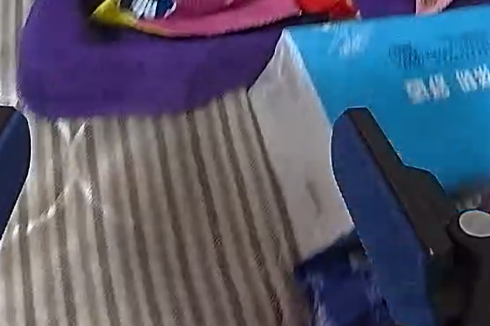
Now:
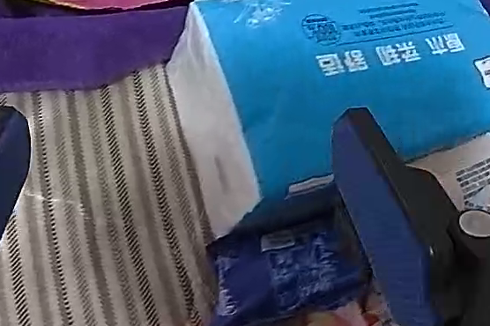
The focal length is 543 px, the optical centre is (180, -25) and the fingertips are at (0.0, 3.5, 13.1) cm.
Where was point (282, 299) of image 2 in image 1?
[377, 315]
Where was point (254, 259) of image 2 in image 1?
[346, 278]
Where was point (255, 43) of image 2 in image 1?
[347, 72]
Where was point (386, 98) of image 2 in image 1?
[466, 122]
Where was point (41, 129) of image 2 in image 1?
[130, 154]
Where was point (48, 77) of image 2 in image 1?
[135, 103]
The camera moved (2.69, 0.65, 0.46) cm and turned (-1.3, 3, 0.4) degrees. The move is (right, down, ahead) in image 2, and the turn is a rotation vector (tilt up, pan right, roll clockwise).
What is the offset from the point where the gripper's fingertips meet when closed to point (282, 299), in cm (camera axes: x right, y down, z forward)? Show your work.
Match in image 1: (377, 315)
Lens distortion: too large to triangulate
Depth ≈ 14.7 cm
Right of the camera ≈ 3.2 cm
Down from the camera ≈ 10.2 cm
Offset = (right, down, depth) - fingertips = (3.2, 10.2, 14.7) - (0.0, 3.5, 13.1) = (3.2, 6.7, 1.6) cm
Between the fingers? no
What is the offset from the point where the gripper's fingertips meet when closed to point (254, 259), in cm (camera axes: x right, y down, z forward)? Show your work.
Match in image 1: (346, 278)
Lens distortion: too large to triangulate
Depth ≈ 16.6 cm
Right of the camera ≈ 2.5 cm
Down from the camera ≈ 9.7 cm
Offset = (right, down, depth) - fingertips = (2.5, 9.7, 16.6) - (0.0, 3.5, 13.1) = (2.5, 6.2, 3.5) cm
Between the fingers? no
